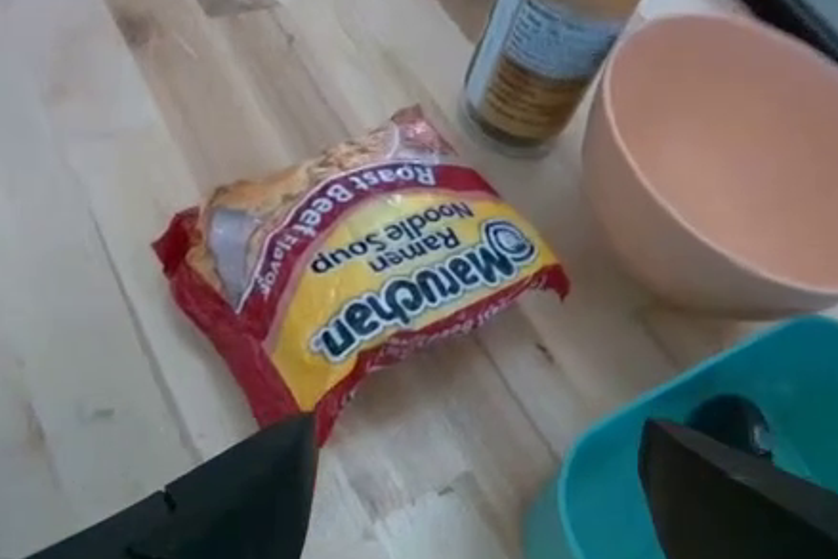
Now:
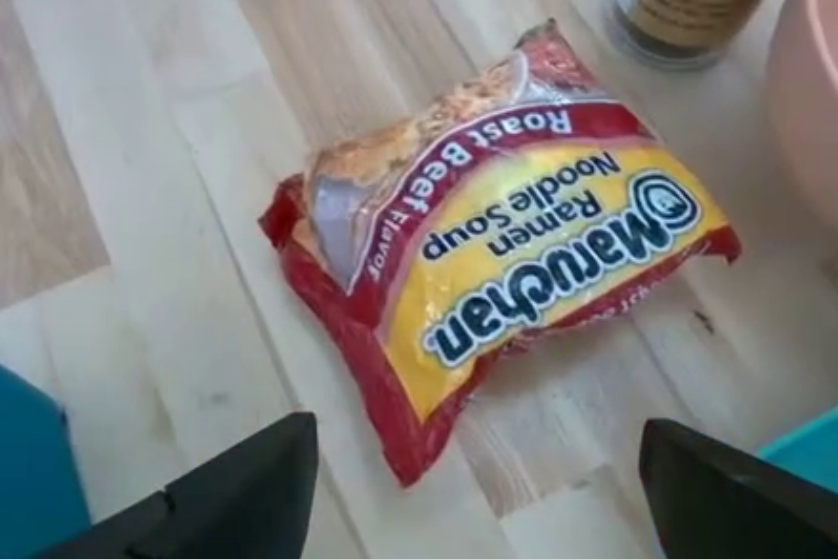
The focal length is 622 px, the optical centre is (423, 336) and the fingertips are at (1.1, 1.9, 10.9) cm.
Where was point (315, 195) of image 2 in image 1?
[210, 224]
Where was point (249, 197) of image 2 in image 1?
[137, 231]
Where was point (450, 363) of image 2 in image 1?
[334, 358]
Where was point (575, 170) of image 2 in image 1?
[438, 212]
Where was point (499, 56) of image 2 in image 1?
[372, 126]
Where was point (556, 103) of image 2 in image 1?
[422, 162]
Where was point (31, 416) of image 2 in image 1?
out of view
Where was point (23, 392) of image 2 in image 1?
out of view
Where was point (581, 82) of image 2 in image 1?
[442, 150]
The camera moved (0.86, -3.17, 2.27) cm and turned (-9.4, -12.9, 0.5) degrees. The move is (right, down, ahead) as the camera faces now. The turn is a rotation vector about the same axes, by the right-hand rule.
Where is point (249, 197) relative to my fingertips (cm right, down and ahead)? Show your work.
In image 1: (137, 231)
Lens distortion: small
With the camera's turn undone = (137, 231) rotated by (9.4, 12.9, -0.5) degrees = (284, 136)
Shift in y = 136 − 197 = -61 px
Pixels from centre = 136 − 336 = -200 px
Depth = (focal length × move down − pixels from centre × move ahead) ÷ shift = (622 × (-3.17) − (-200) × 2.27) ÷ (-61) = (-1971.74 − (-454)) ÷ (-61) = -1517.74 ÷ (-61) = 24.9 cm
Right of the camera = (x − centre x) × depth ÷ focal length = (249 − 423) × 24.9 ÷ 622 = -7.0 cm
Down from the camera = (y − centre y) × depth ÷ focal length = (197 − 336) × 24.9 ÷ 622 = -5.6 cm
Offset = (right, down, depth) − fingertips = (-7.0, -5.6, 24.9) − (1.1, 1.9, 10.9) = (-8.1, -7.5, 14.0) cm
Between the fingers? no
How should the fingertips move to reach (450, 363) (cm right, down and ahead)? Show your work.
In image 1: (334, 358)
Lens distortion: small
With the camera's turn undone = (334, 358) rotated by (9.4, 12.9, -0.5) degrees = (475, 255)
Shift in y = 255 − 363 = -108 px
Pixels from centre = 255 − 336 = -81 px
Depth = (focal length × move down − pixels from centre × move ahead) ÷ shift = (622 × (-3.17) − (-81) × 2.27) ÷ (-108) = (-1971.74 − (-183.87)) ÷ (-108) = -1787.87 ÷ (-108) = 16.6 cm
Right of the camera = (x − centre x) × depth ÷ focal length = (450 − 423) × 16.6 ÷ 622 = 0.7 cm
Down from the camera = (y − centre y) × depth ÷ focal length = (363 − 336) × 16.6 ÷ 622 = 0.7 cm
Offset = (right, down, depth) − fingertips = (0.7, 0.7, 16.6) − (1.1, 1.9, 10.9) = (-0.4, -1.2, 5.7) cm
Between the fingers? no
